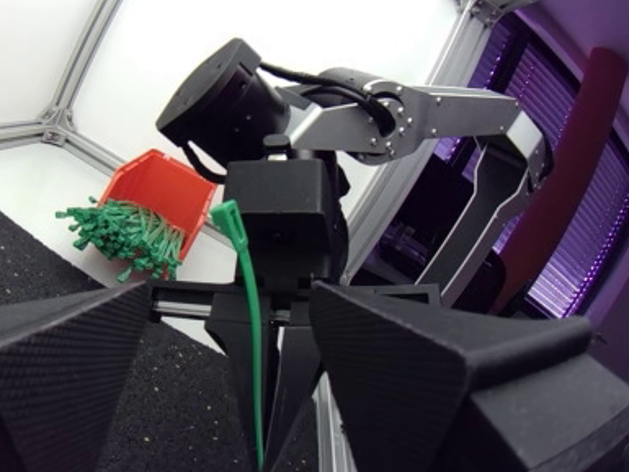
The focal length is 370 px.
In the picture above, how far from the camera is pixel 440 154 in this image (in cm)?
249.9

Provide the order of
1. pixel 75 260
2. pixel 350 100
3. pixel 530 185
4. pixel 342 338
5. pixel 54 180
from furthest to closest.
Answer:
pixel 54 180 → pixel 75 260 → pixel 530 185 → pixel 350 100 → pixel 342 338

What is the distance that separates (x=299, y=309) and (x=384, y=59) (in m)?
0.691

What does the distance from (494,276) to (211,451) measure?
4.485 ft

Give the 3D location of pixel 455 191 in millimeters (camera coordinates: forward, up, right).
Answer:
(1857, 210, 751)

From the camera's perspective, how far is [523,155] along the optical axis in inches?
11.77

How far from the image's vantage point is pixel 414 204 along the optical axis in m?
1.888

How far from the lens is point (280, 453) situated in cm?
14.8

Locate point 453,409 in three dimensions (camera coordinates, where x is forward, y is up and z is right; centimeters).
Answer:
(4.9, -2.6, 2.2)

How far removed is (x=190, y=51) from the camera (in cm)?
67.3

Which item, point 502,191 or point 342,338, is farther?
point 502,191

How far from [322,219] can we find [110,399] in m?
0.101

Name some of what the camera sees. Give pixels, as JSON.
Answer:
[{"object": "tie", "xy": [255, 343]}]

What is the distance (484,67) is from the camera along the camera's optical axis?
2.417 meters

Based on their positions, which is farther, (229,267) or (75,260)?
(229,267)

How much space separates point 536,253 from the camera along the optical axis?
2080 mm

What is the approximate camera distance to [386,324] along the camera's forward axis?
0.230 feet

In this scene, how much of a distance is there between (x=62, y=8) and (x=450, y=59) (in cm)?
80.8
